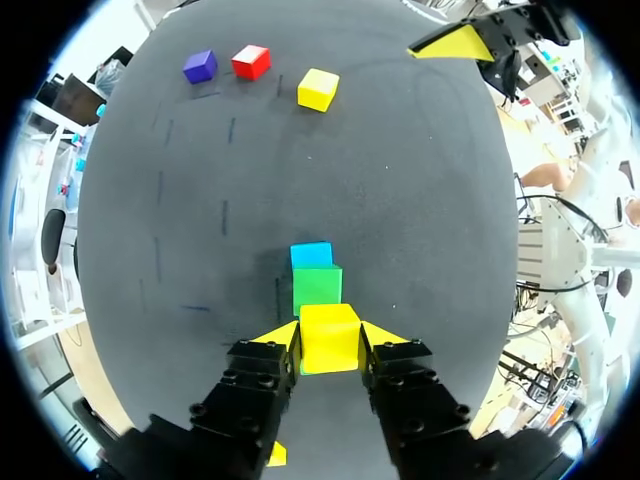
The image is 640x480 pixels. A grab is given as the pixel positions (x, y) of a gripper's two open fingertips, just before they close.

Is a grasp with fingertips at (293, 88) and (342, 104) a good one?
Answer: Yes

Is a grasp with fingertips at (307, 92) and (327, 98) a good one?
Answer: No

